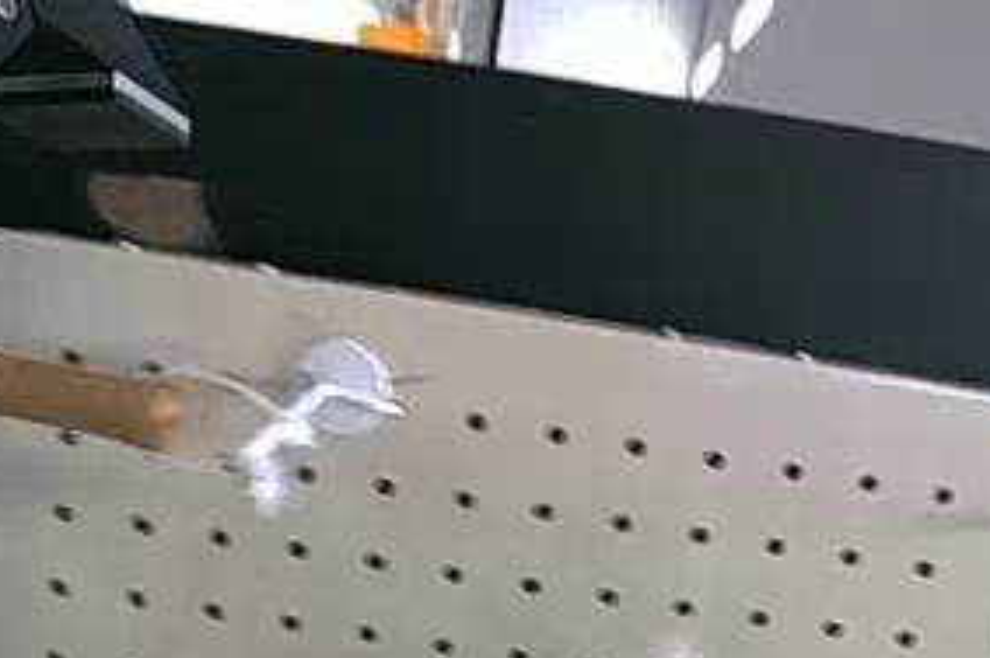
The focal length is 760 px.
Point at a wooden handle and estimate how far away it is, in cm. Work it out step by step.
Pixel: (120, 411)
Opposite edges: (44, 422), (54, 367)
Apparent size = √((54 − 44)² + (422 − 367)²) = 56 px
Actual size ≈ 1.5 cm
Depth = focal length × actual size ÷ apparent size = 760 × 1.5 ÷ 56 = 20.4 cm
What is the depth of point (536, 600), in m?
0.28
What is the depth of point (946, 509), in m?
0.28
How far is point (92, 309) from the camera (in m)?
0.26
